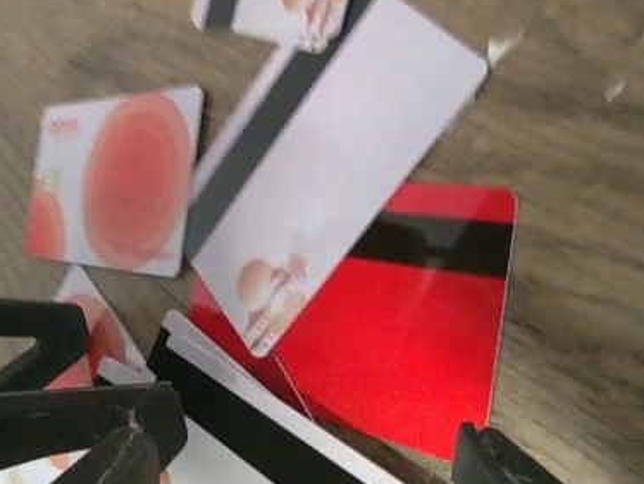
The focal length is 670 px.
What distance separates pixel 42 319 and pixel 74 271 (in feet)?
0.09

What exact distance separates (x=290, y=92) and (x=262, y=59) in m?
0.01

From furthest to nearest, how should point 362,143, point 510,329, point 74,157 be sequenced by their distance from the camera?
point 74,157
point 362,143
point 510,329

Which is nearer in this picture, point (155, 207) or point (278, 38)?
point (278, 38)

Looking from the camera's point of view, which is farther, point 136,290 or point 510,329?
point 136,290

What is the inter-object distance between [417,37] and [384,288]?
0.06 meters

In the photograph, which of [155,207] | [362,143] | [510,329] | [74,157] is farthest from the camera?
[74,157]

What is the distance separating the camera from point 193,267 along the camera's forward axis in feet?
0.60

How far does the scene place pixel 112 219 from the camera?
8.06 inches

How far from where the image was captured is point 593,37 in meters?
0.12

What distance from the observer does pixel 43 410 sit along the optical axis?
4.93 inches

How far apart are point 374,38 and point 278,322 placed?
2.76 inches

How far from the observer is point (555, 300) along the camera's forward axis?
0.12 metres

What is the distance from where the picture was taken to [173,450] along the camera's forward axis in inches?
5.91

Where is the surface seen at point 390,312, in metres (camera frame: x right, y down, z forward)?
(0.014, 0.015, 0.144)

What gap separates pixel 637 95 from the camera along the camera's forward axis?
120mm

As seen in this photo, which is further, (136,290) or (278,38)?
(136,290)

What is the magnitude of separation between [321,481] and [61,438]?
5.4 centimetres

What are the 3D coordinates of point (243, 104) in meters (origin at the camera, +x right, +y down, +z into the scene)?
(-0.021, -0.037, 0.177)

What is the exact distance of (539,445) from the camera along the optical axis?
0.12 meters

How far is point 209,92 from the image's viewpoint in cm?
18.7

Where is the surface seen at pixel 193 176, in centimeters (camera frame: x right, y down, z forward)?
(-3.6, -1.8, 18.5)

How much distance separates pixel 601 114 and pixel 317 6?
7.6cm
